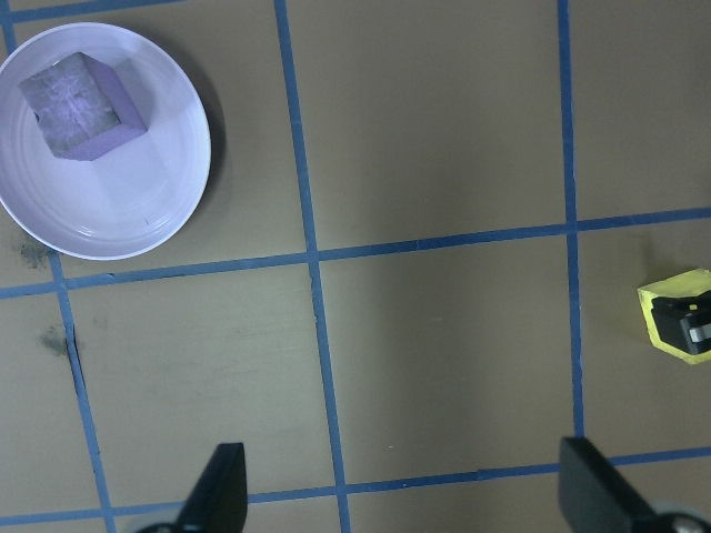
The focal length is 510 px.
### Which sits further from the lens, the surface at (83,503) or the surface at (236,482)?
surface at (83,503)

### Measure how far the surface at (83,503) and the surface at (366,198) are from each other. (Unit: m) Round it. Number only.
0.42

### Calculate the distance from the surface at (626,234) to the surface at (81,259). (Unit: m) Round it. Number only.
0.51

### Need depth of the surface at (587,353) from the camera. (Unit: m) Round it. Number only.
0.50

